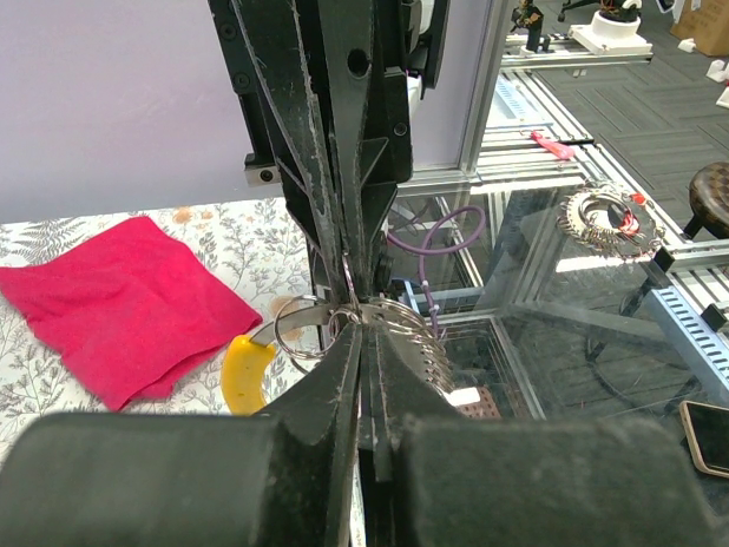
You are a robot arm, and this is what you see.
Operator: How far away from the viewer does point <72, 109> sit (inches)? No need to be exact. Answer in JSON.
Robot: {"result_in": 26}
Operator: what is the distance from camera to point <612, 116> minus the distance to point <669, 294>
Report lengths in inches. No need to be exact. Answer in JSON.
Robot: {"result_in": 82}
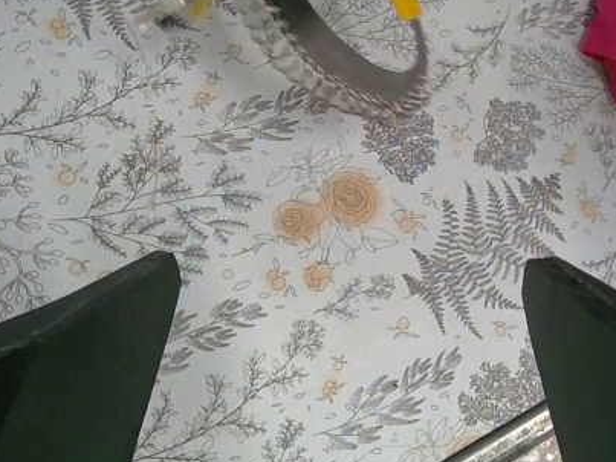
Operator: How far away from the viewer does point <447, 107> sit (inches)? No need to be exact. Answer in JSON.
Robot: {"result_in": 17}
